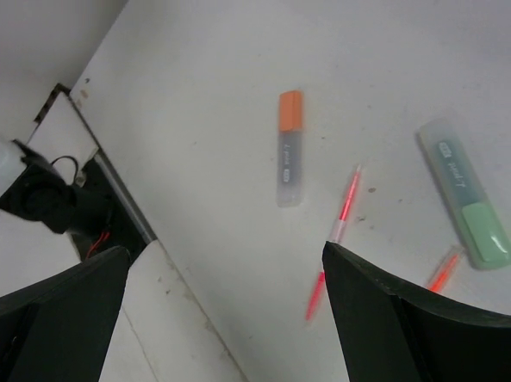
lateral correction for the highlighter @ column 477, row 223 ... right
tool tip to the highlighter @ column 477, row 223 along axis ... 2.5 inches
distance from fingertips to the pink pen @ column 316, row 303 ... 7.0 inches
